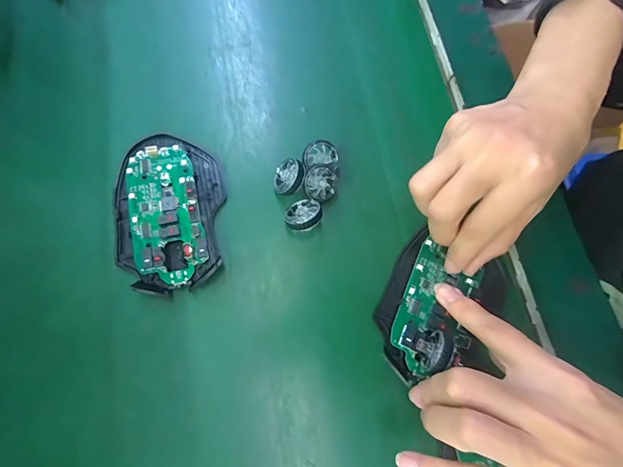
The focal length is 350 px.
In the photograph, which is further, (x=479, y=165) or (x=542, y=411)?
(x=479, y=165)

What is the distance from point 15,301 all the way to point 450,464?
0.273m

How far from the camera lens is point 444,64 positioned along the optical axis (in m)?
0.304

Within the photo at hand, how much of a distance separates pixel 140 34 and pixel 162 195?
0.153m

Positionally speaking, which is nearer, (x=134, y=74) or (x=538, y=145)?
(x=538, y=145)

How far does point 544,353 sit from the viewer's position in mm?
185

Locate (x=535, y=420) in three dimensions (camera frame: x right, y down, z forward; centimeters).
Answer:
(10.1, 8.5, 16.2)

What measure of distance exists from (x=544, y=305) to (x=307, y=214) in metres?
0.195

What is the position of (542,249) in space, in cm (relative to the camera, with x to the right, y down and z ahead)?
(17.6, 1.2, 27.3)

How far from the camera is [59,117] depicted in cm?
26.6

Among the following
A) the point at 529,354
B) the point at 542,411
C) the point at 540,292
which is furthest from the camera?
the point at 540,292

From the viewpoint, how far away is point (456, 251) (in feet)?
0.725

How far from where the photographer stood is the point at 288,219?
0.781 ft

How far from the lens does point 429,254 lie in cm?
24.4

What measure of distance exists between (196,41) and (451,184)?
24.2cm

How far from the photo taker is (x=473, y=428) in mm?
158

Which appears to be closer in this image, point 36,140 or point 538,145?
point 538,145

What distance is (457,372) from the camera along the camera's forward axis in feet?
0.583

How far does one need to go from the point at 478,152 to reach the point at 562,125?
0.179 ft

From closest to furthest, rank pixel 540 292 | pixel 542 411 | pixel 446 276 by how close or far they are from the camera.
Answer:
pixel 542 411
pixel 446 276
pixel 540 292

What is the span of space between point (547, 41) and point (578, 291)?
17.6cm

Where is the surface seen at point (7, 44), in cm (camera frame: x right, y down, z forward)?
(-24.3, -15.1, 27.3)

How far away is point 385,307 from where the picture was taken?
0.234 metres
